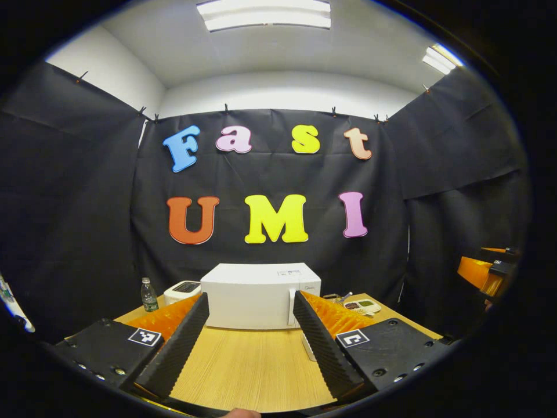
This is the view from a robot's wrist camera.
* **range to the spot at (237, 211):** 95.9 cm
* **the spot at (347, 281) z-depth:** 93.5 cm
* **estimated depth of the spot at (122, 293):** 60.2 cm
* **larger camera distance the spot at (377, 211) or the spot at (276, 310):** the spot at (377, 211)
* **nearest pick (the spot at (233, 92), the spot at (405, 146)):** the spot at (405, 146)
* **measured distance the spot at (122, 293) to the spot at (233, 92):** 208.2 cm
